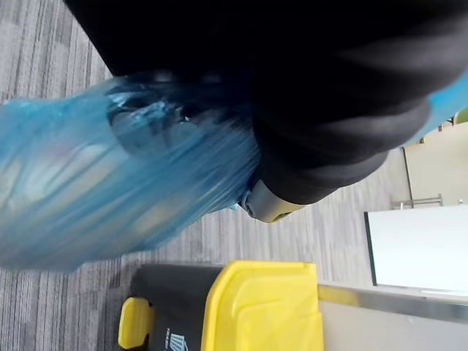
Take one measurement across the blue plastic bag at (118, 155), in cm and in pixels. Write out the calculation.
Physical size ≈ 7.1 cm
Edges: (103, 84), (138, 250)
Apparent size = √((138 − 103)² + (250 − 84)²) = 170 px
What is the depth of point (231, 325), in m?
0.327
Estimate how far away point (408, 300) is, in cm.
43.9
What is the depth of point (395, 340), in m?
0.439
